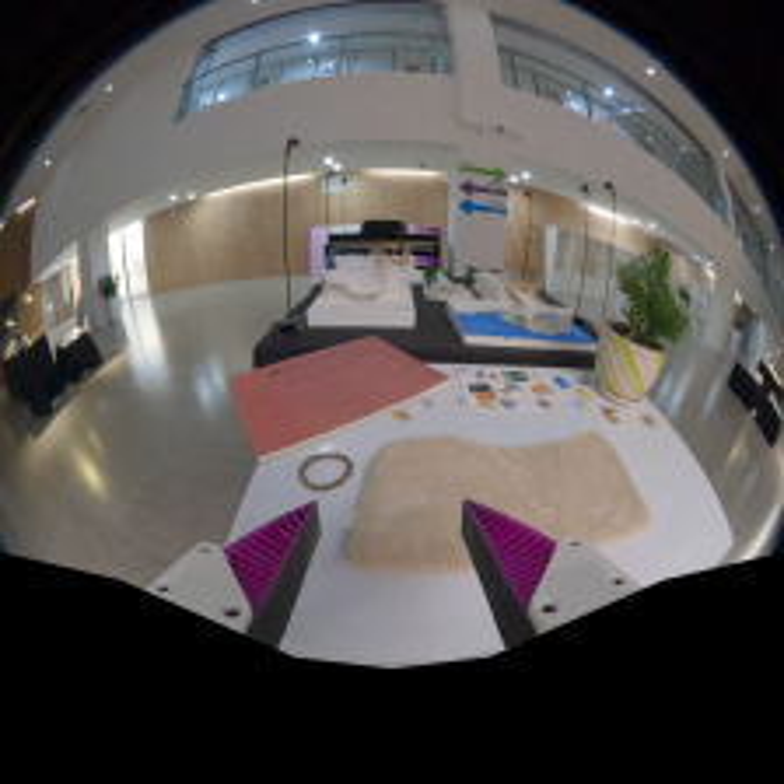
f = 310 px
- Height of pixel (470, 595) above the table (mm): 0
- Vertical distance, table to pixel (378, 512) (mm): 21
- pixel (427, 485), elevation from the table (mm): 22
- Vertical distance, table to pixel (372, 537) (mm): 21
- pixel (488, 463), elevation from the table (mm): 29
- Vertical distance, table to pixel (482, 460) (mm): 29
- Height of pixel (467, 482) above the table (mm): 24
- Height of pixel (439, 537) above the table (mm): 21
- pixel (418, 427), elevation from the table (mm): 0
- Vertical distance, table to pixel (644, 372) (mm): 107
